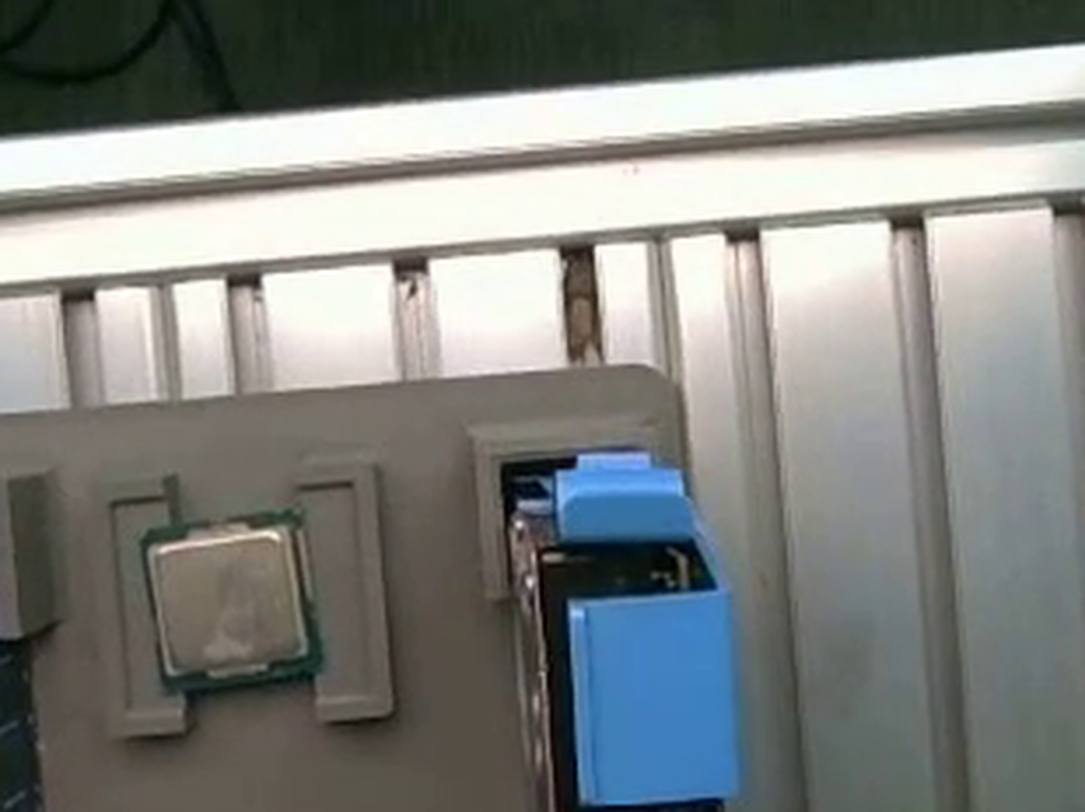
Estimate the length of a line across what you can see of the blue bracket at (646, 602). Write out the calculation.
Physical size ~ 4.4 cm
Opposite edges: (634, 455), (664, 804)
Size in the image = sqrt((664 - 634)**2 + (804 - 455)**2) = 350 px
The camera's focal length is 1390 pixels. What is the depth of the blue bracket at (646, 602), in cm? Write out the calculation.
Distance from the camera = focal length * physical size / size in the image = 1390 * 4.4 / 350 = 17.5 cm
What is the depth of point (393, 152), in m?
0.33
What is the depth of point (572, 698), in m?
0.18
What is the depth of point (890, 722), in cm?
33.6
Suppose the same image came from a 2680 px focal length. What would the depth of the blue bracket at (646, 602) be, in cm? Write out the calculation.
Distance from the camera = focal length * physical size / size in the image = 2680 * 4.4 / 350 = 33.7 cm
